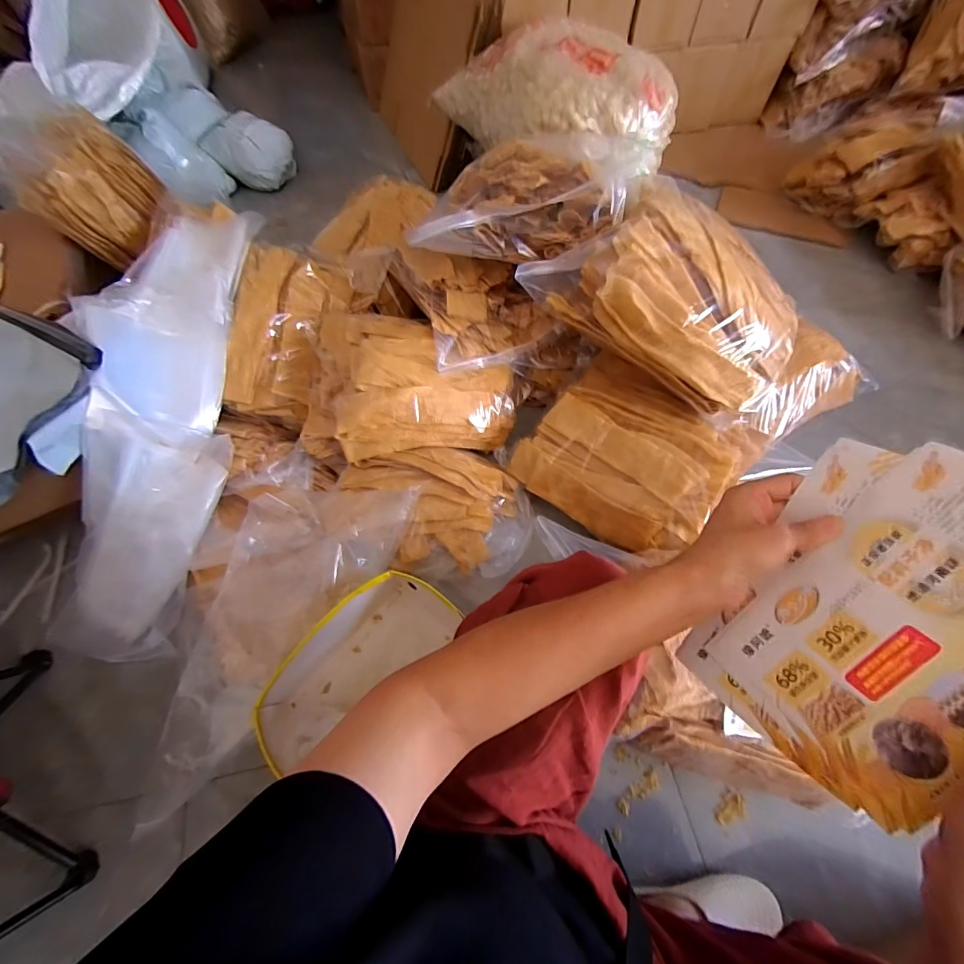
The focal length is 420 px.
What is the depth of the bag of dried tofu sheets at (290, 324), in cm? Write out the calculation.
Opposite edges: (306, 256), (258, 417)
Actual span ≈ 37.9 cm
Apparent span = √((306 − 258)² + (417 − 256)²) = 168 px
Depth = focal length × actual span ÷ apparent span = 420 × 37.9 ÷ 168 = 94.8 cm
